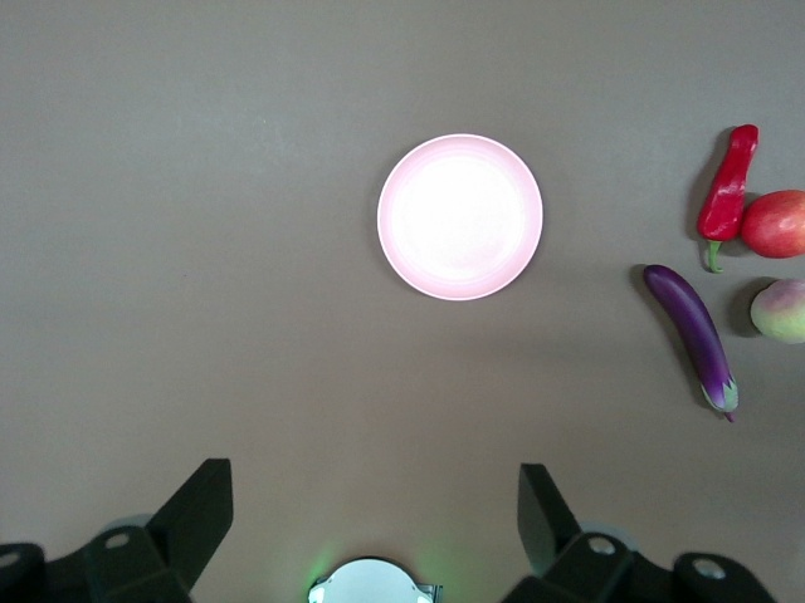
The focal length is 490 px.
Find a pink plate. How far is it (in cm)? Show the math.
Position in the image: (459, 210)
Opposite edges: (377, 217), (541, 217)
Size in pixels = 541 - 377 = 164 px
True size ≈ 19.7 cm
Distance from the camera = focal length * true size / size in pixels = 490 * 19.7 / 164 = 58.9 cm
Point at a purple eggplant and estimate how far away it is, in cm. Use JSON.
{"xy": [674, 294], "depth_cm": 58.9}
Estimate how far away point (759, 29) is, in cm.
55.3
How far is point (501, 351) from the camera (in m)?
0.647
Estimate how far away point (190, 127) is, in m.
0.596
